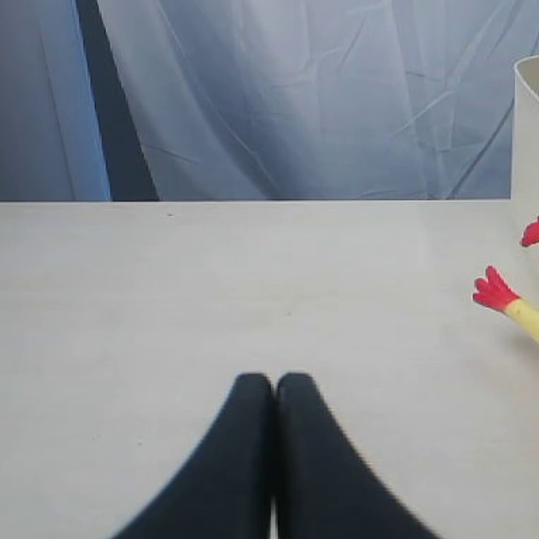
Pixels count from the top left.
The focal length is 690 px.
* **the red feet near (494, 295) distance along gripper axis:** 31cm
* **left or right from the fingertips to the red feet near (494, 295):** right
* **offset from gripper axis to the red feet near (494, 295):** right 14cm; down 12cm
